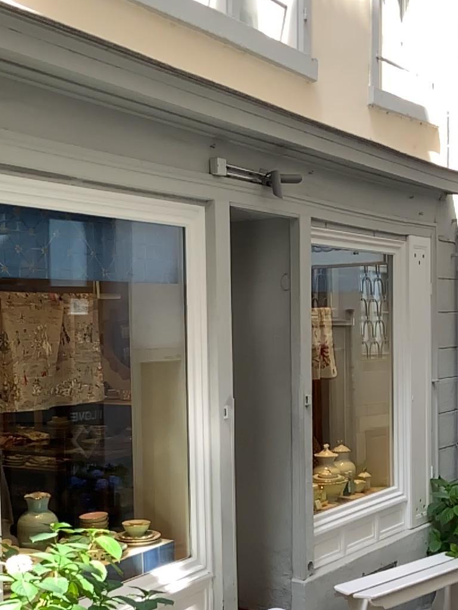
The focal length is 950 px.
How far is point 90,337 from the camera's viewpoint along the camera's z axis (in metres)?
4.83

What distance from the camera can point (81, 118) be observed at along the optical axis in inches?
167

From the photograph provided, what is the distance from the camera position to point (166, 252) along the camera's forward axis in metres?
4.92

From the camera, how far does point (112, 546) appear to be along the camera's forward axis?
3121 millimetres

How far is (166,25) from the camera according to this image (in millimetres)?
4786

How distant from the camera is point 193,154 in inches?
194

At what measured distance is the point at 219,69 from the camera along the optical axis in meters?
4.97
